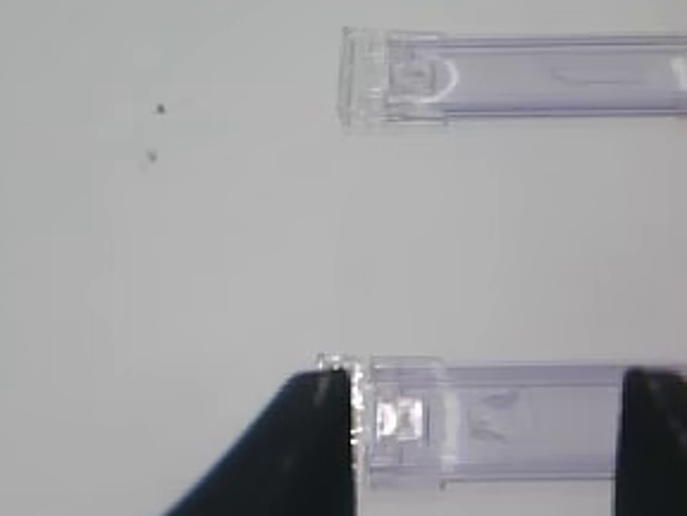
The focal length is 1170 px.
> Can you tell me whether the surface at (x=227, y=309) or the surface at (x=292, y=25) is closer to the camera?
the surface at (x=227, y=309)
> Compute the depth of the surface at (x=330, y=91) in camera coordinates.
402 millimeters
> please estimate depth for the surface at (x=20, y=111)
413 millimeters
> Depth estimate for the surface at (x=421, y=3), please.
419 millimeters
